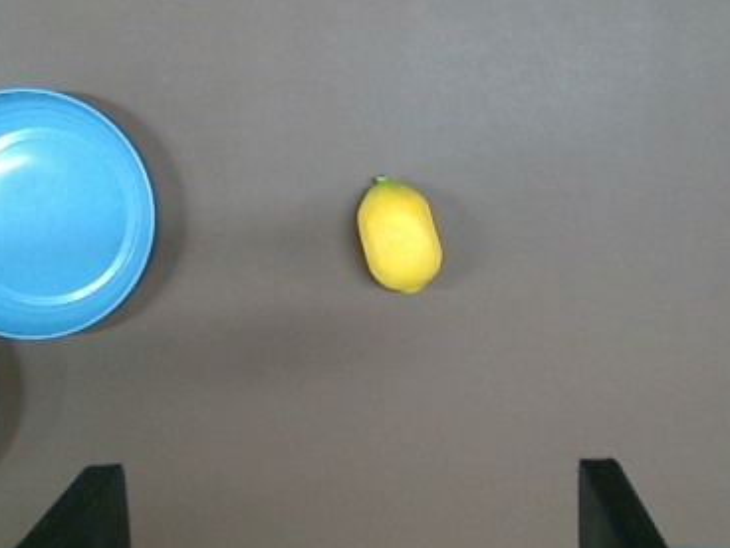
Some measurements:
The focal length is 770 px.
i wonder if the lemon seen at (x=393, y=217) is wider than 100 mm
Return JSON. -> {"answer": false}
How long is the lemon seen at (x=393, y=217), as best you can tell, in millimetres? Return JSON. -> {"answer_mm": 92}
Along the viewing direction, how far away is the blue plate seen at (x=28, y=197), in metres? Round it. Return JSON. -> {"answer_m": 0.62}
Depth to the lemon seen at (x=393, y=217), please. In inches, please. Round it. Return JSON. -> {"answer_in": 23}
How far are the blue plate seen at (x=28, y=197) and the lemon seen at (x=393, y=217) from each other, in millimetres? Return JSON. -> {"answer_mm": 299}
